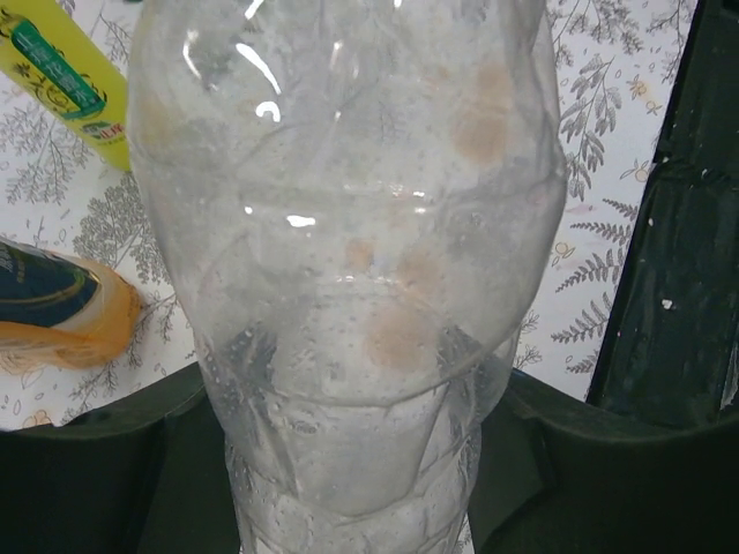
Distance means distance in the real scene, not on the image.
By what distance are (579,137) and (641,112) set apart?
47 mm

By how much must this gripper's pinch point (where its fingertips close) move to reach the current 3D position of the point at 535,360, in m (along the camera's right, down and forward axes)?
(0.104, 0.029, 0.116)

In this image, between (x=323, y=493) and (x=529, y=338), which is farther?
(x=529, y=338)

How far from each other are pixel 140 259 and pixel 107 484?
10.49 inches

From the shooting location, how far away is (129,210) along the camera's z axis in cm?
30.4

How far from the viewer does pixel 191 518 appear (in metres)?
0.084

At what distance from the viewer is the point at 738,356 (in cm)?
25.9

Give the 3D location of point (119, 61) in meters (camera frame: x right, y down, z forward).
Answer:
(-0.179, -0.163, 0.333)

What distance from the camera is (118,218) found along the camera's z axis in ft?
0.995

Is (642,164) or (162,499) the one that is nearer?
(162,499)

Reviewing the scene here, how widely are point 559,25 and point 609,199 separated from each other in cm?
13.3

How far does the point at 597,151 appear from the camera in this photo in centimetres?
29.3

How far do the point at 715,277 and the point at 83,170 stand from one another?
0.419 meters

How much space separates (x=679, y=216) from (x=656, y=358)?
9.3cm

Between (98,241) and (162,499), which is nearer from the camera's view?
(162,499)

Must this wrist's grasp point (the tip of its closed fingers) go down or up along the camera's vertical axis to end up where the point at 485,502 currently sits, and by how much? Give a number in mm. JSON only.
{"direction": "down", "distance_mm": 33}

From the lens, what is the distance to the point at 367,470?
62 millimetres

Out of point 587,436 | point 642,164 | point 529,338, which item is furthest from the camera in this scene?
point 642,164

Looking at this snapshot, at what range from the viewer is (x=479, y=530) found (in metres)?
0.107

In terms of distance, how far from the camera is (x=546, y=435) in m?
0.069

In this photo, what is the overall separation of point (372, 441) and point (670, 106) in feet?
1.128

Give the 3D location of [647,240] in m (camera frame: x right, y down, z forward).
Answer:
(0.180, -0.026, 0.282)

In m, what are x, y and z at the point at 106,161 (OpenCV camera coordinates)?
(-0.171, -0.081, 0.303)

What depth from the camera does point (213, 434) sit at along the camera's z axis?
96 mm

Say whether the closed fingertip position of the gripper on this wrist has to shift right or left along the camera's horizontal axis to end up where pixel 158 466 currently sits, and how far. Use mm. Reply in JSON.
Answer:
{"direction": "left", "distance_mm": 31}

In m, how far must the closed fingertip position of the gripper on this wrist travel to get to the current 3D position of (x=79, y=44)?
0.208

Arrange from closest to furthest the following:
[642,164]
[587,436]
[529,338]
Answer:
[587,436]
[529,338]
[642,164]
